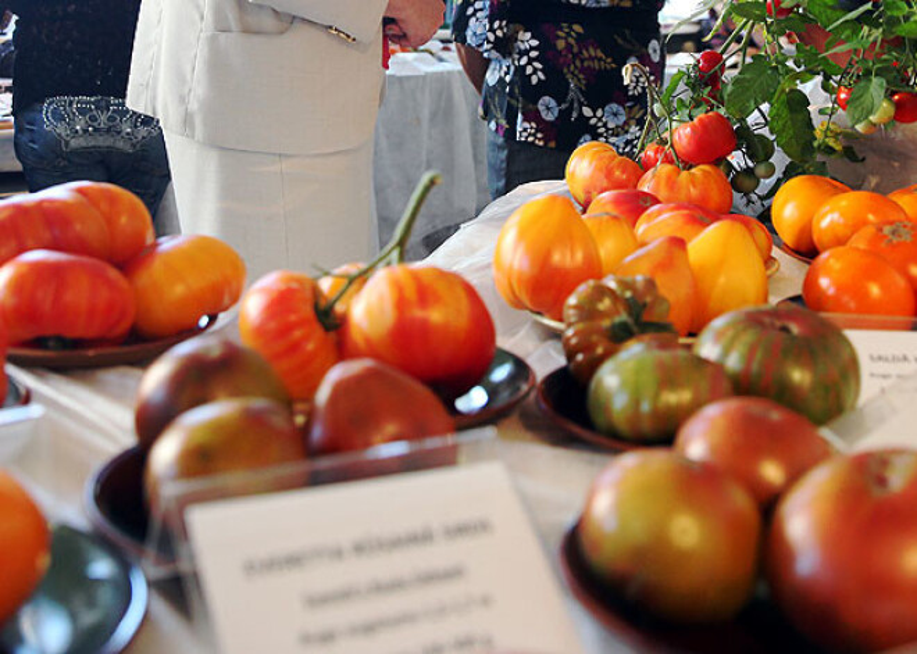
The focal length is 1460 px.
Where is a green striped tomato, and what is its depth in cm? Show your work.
Pixel: (785, 358)
Endpoints: (706, 327), (859, 388)
Size in the image = √((859 − 706)² + (388 − 327)²) = 165 px
True size ≈ 9.3 cm
Depth = focal length × true size / size in the image = 1460 × 9.3 / 165 = 82.3 cm
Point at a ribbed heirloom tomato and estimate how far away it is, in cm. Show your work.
Pixel: (423, 327)
Endpoints: (353, 299), (492, 354)
Size in the image = √((492 − 353)² + (354 − 299)²) = 149 px
True size ≈ 8.8 cm
Depth = focal length × true size / size in the image = 1460 × 8.8 / 149 = 86.2 cm
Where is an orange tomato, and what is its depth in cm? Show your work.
Pixel: (289, 329)
Endpoints: (264, 275), (314, 393)
Size in the image = √((314 − 264)² + (393 − 275)²) = 128 px
True size ≈ 7.6 cm
Depth = focal length × true size / size in the image = 1460 × 7.6 / 128 = 86.7 cm
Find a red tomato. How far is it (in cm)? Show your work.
Pixel: (671, 536)
Endpoints: (592, 482), (752, 590)
Size in the image = √((752 − 592)² + (590 − 482)²) = 193 px
True size ≈ 8.8 cm
Depth = focal length × true size / size in the image = 1460 × 8.8 / 193 = 66.6 cm
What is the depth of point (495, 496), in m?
0.665
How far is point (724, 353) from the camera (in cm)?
82.8
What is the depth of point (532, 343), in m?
1.083
